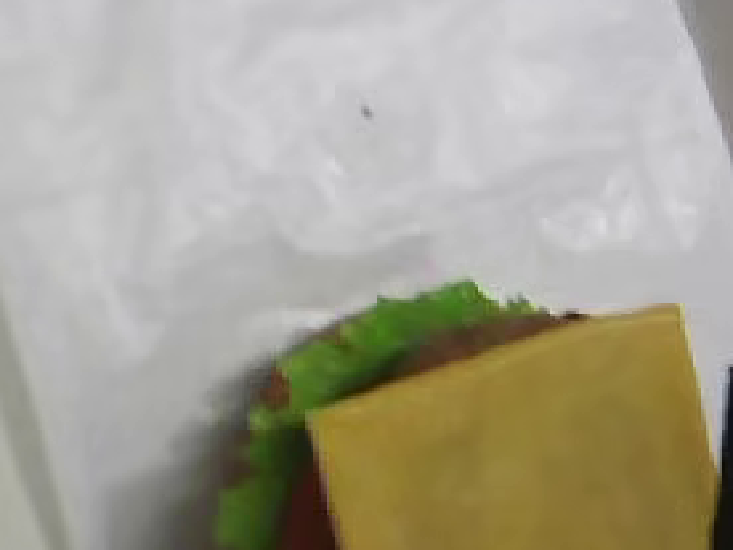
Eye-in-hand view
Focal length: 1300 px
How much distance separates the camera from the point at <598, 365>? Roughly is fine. Approximately 11 in.
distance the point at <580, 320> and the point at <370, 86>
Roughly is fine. Approximately 3 in.
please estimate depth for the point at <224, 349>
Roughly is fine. It's 11 in away.
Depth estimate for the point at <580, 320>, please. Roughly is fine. Depth: 11 in.
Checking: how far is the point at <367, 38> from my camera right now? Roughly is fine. Roughly 12 in.
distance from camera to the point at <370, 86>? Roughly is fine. About 12 in from the camera.
